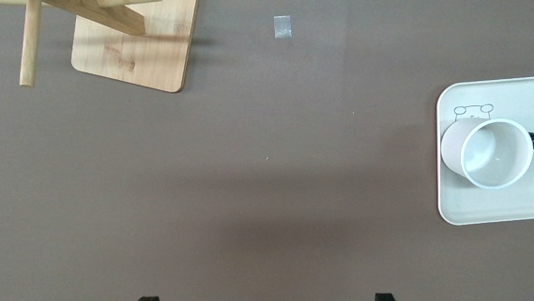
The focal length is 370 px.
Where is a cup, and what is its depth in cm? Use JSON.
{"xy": [489, 151], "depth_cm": 56.1}
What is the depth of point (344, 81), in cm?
53.8
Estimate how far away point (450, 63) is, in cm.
53.5
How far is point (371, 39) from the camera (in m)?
0.528
